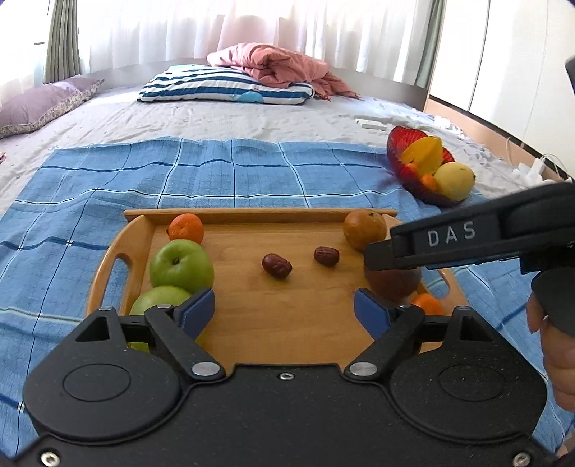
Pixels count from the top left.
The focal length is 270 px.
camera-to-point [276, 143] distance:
56.4 cm
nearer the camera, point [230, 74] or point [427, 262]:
Point [427, 262]
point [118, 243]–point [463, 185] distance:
55.6 cm
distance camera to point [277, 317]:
23.5 cm
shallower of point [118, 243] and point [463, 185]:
Point [118, 243]
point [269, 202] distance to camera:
38.4 cm
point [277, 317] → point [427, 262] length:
16.4 cm
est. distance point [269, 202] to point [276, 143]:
23.1 cm
